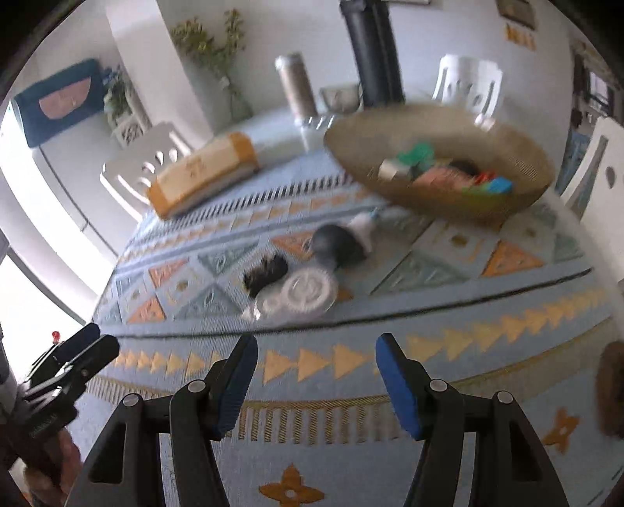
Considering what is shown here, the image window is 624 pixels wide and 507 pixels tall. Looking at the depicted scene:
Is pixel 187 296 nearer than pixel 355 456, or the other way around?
pixel 355 456

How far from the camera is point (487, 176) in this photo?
214 mm

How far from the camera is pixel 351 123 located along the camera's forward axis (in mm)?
267

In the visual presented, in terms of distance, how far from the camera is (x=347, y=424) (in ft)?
0.429

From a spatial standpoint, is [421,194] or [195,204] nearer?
[421,194]

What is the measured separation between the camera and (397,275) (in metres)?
0.189

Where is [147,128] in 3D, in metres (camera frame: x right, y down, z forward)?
(-0.657, -0.587, 0.638)

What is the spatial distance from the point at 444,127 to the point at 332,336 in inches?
13.23

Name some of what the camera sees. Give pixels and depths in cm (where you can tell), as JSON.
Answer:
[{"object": "small white bottle", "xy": [362, 226], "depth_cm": 20.1}, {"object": "woven basket", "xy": [507, 140]}, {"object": "white toothed disc", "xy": [308, 293], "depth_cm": 18.6}]

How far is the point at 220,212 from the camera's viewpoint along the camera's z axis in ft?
1.056

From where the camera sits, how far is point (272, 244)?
249mm

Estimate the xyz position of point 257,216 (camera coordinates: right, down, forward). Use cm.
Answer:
(-7.1, -7.6, 28.9)

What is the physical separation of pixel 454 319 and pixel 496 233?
0.114 metres

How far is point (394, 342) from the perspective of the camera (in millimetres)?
101

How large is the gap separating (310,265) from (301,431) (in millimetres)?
140

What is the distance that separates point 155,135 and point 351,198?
2.505ft

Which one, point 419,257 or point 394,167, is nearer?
point 419,257

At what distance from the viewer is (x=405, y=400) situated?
0.073 m
